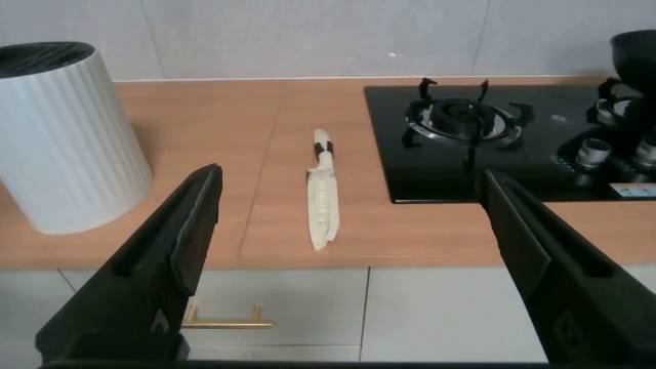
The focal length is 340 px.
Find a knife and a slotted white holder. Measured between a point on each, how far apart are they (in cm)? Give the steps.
Knife: pixel (322, 192), depth: about 48.8 cm
Slotted white holder: pixel (62, 133), depth: about 36.2 cm
Offset in the image plane: about 28.9 cm
Depth offset = 48.8 - 36.2 = 12.6 cm
Straight-line distance = sqrt(offset in the image plane^2 + depth offset^2) = sqrt(28.9^2 + 12.6^2) = 31.5 cm
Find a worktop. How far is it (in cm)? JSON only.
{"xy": [205, 122], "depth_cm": 67.4}
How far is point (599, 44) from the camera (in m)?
0.86
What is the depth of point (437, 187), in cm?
51.7
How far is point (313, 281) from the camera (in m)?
0.47
